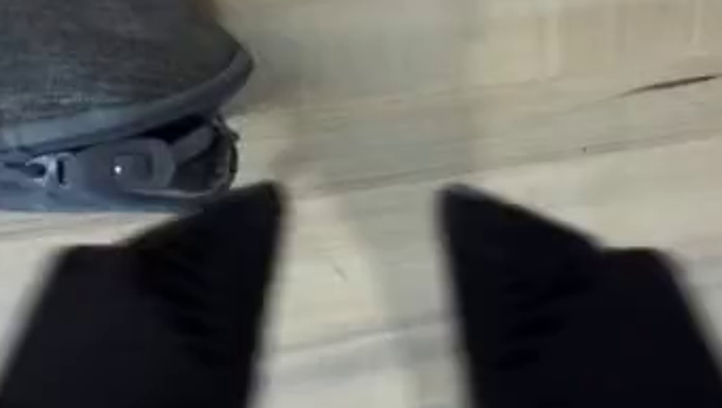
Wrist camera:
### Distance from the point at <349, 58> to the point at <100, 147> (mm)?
128 millimetres.

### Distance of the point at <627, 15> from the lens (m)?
0.351 metres.

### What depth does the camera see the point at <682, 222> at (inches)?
16.6 inches.

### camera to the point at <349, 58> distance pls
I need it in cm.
33.1 centimetres.

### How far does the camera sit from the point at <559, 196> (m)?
0.394 metres.

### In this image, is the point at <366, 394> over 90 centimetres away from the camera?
No.

